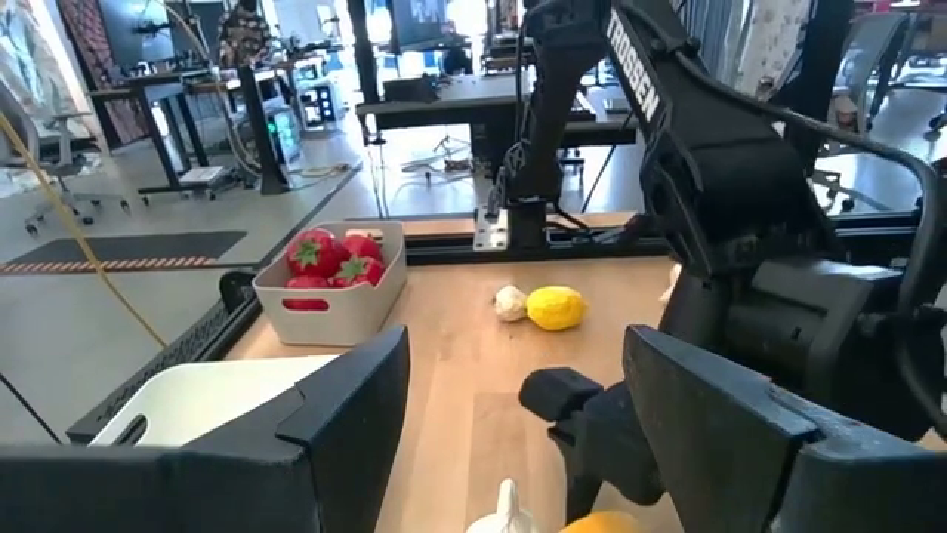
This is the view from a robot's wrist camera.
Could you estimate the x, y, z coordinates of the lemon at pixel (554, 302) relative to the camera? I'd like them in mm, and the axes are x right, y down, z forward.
(85, 35, 534)
